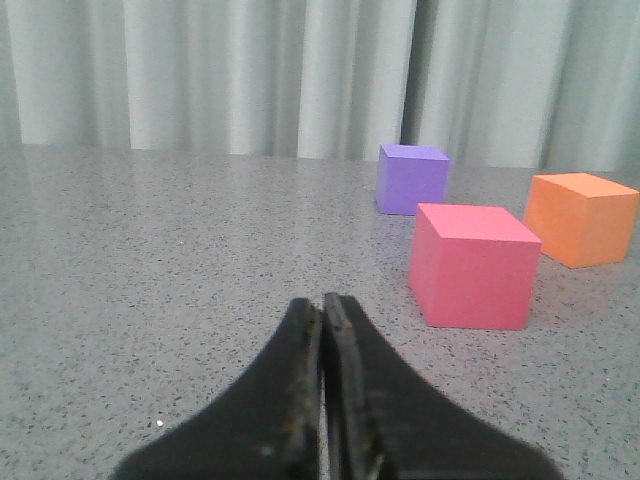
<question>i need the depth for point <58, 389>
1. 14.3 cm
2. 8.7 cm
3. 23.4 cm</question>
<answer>3</answer>
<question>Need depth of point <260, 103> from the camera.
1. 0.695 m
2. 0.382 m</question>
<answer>1</answer>
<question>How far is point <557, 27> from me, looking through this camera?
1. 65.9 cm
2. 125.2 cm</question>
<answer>1</answer>
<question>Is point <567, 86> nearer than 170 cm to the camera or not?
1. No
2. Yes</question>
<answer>2</answer>
